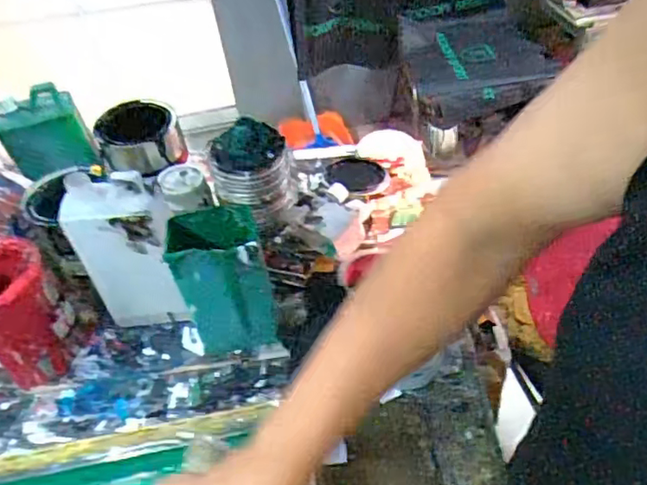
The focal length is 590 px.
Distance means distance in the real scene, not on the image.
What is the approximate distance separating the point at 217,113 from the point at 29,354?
182.9 cm

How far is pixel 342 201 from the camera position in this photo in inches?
33.12

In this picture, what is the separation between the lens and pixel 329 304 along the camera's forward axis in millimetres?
725

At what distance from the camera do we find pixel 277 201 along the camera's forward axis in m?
0.828

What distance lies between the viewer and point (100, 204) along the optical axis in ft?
2.194

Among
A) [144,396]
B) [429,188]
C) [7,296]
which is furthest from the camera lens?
[429,188]

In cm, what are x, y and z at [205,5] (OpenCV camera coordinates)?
(-42.0, -86.6, 219.7)

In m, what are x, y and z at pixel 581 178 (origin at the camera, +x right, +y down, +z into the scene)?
(0.168, -0.041, 0.362)

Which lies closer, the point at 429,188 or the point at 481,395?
the point at 481,395

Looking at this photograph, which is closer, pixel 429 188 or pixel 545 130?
pixel 545 130

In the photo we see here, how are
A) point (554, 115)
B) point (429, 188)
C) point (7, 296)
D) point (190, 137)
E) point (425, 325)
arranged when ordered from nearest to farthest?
point (554, 115) < point (425, 325) < point (7, 296) < point (429, 188) < point (190, 137)

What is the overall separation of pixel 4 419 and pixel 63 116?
0.378 m

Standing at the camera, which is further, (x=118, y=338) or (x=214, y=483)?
(x=118, y=338)

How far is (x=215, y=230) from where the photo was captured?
0.674m

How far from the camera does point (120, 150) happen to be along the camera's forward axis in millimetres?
844

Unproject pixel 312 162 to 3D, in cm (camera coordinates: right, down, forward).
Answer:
(-1.5, -13.8, 102.5)

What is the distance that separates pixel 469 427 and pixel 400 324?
0.315 meters

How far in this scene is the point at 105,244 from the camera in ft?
2.270

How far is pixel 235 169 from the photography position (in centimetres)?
80.3

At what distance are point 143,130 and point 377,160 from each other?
1.187ft

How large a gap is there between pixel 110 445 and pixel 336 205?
391 millimetres

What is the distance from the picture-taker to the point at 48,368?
74.9cm

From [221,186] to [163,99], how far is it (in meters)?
2.178
